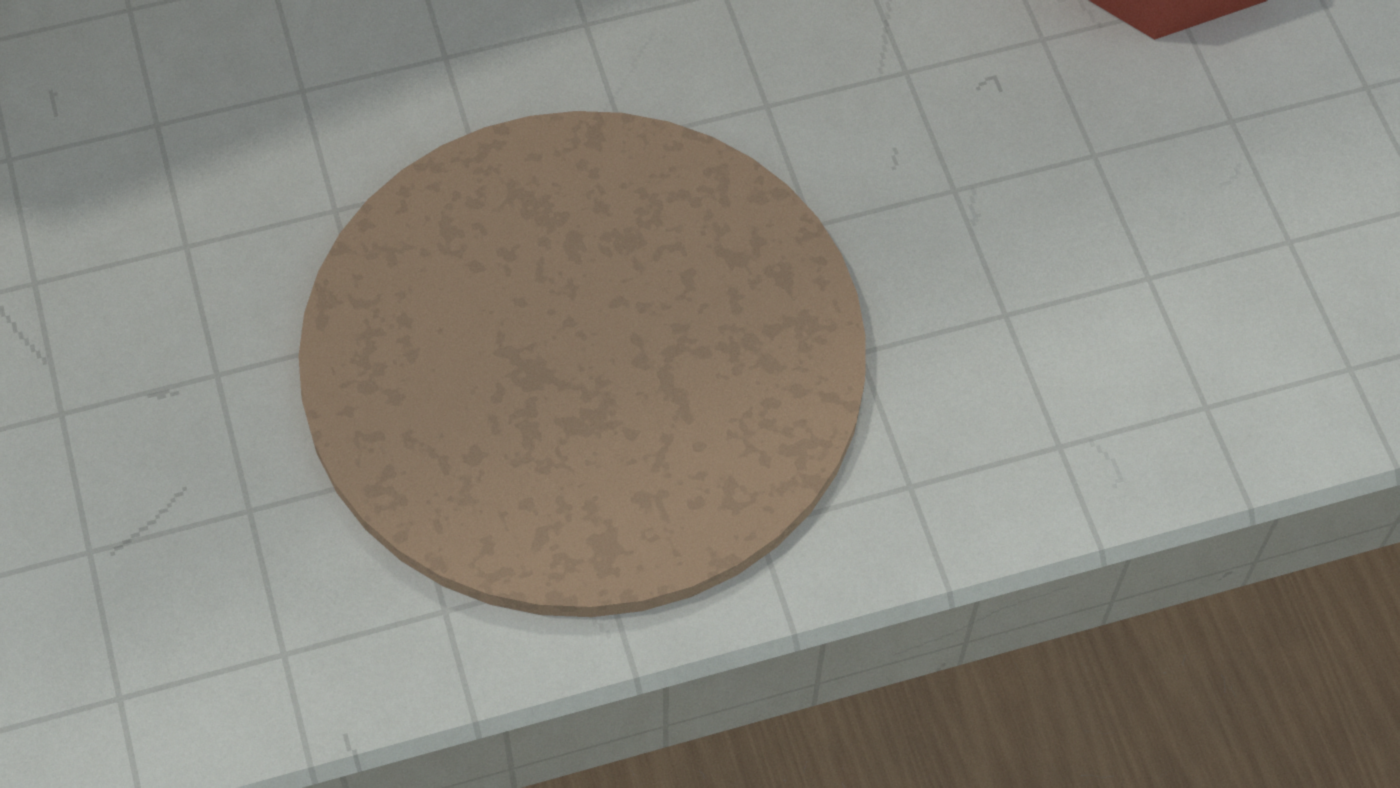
1. How far is the coaster at (582,363) to the point at (899,97)?
A: 7.6 cm
B: 4.6 cm
A
2. Estimate how far from the lens the point at (899,97) is.
A: 42.8 cm
B: 22.6 cm
C: 12.0 cm
A
3. Which is closest to the camera between the coaster at (582,363) and the point at (869,731)?
A: the coaster at (582,363)
B: the point at (869,731)
A
4. Using depth, how far is the point at (1153,23) from the point at (869,731)?
A: 82.7 cm
B: 125.3 cm
A
5. Depth to the point at (491,618), please.
A: 38.2 cm
B: 62.6 cm
A
6. I'd like the distance from the camera to the point at (835,325).
A: 62.4 cm
B: 25.9 cm
C: 96.9 cm
D: 40.2 cm
D
